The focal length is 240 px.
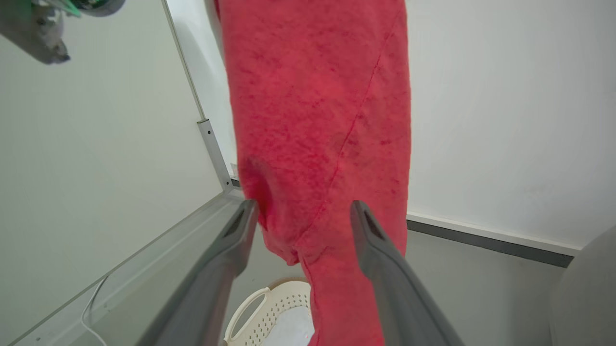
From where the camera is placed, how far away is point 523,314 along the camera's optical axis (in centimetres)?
47.8

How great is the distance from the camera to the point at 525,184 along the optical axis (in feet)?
1.72

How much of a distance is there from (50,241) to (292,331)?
60.3cm

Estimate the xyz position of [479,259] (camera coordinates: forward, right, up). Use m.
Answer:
(0.615, 0.463, -0.182)

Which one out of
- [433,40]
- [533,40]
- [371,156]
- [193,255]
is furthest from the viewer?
[193,255]

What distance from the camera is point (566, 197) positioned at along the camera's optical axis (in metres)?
0.49

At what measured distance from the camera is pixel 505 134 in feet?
1.64

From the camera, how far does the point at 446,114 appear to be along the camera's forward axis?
0.54m

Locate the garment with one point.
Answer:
(322, 129)

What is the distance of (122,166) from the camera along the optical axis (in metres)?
0.65

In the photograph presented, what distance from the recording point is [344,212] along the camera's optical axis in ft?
0.42

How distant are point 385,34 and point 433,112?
53.0cm

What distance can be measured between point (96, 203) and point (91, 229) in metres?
0.07

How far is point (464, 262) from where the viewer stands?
617mm

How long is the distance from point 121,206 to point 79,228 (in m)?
0.11

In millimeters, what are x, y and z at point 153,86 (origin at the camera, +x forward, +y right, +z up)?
(685, -456, 313)

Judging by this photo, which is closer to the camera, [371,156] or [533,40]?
[371,156]

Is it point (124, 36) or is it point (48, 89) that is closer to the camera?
point (48, 89)
